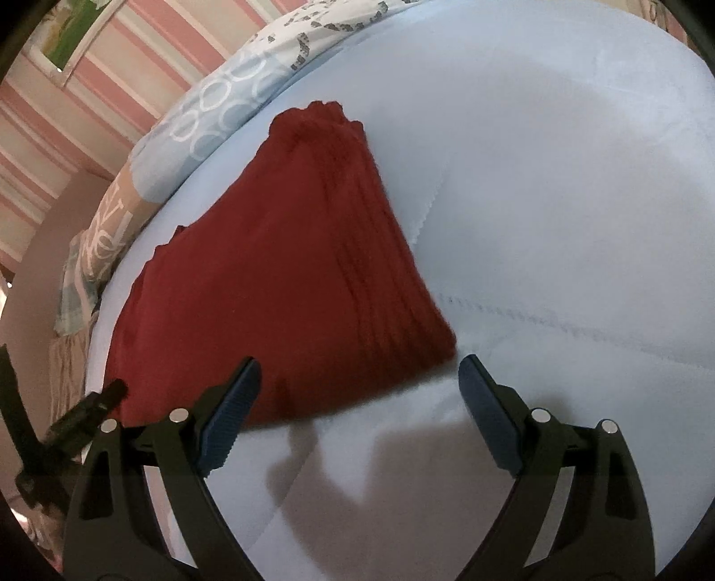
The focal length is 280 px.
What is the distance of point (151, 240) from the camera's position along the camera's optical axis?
0.515 metres

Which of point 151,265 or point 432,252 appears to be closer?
point 432,252

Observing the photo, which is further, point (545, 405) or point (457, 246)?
point (457, 246)

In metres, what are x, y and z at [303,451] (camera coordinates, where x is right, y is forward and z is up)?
(-0.030, 0.132, -0.092)

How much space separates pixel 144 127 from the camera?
105.9 centimetres

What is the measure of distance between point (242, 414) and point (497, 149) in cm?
20.6

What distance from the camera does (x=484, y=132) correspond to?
163 millimetres

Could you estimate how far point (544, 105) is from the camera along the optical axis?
0.475 feet

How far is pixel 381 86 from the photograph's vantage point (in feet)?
0.877

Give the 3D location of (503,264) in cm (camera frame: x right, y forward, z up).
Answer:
(7.3, 12.3, 1.1)

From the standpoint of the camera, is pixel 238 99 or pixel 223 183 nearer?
pixel 223 183

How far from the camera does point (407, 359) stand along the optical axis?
115 mm

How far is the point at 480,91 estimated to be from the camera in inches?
7.25

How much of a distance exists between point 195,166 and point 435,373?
2.268 feet

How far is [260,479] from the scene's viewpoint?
0.135 m

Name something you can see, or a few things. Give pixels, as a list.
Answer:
- pink striped wall (90, 90)

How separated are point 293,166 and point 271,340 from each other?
139 millimetres

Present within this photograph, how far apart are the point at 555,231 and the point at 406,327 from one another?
3.66 inches
